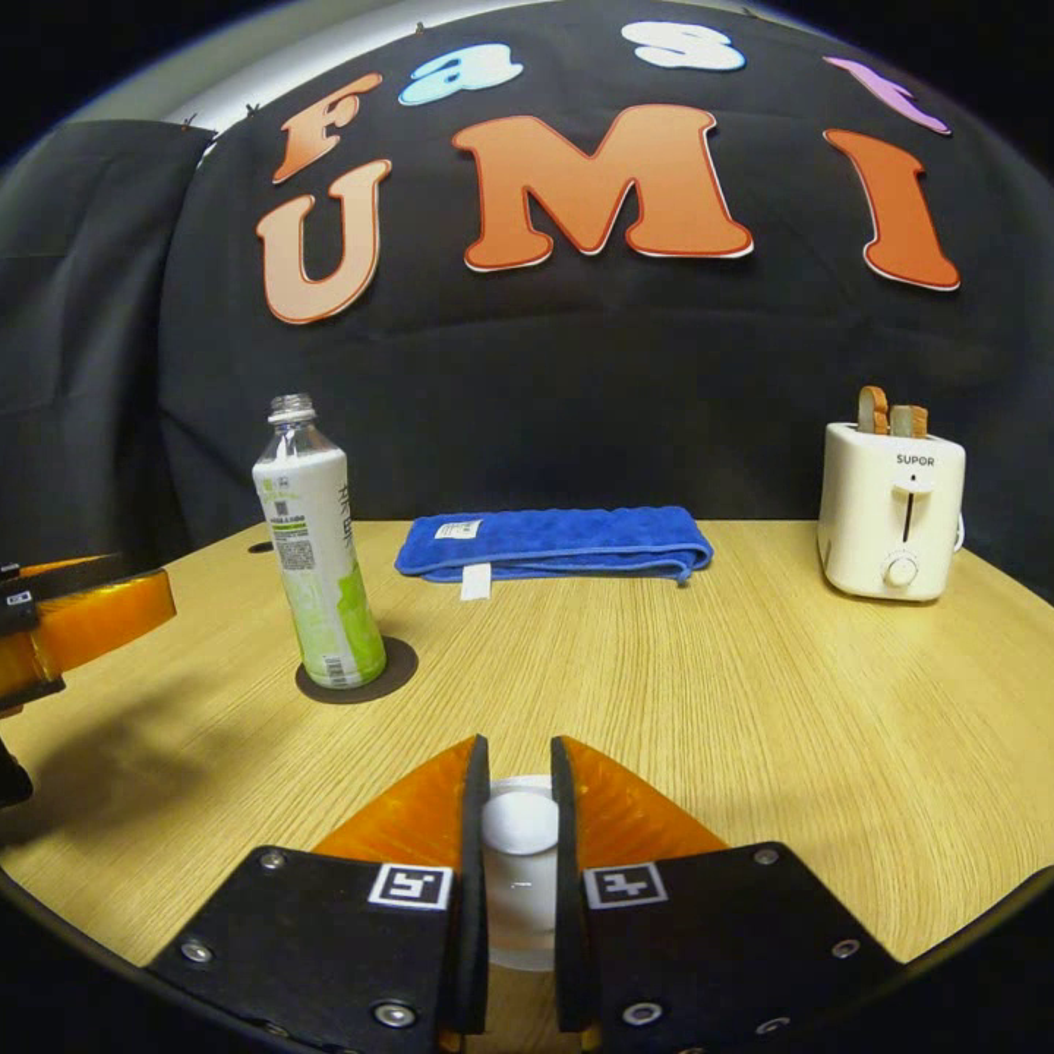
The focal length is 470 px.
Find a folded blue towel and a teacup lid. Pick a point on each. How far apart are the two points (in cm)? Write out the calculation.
Folded blue towel: pixel (554, 545), depth ~ 52.3 cm
Teacup lid: pixel (521, 823), depth ~ 10.3 cm
Difference across the image ~ 8.9 cm
Depth difference = 52.3 - 10.3 = 42.0 cm
Distance = sqrt(difference across the image**2 + depth difference**2) = sqrt(8.9**2 + 42.0**2) = 42.9 cm
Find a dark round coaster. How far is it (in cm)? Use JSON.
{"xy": [395, 668], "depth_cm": 32.6}
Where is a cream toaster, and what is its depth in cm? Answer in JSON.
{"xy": [893, 510], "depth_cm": 30.1}
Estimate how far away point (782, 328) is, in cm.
45.5
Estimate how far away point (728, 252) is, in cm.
43.0
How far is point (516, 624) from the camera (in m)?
0.389
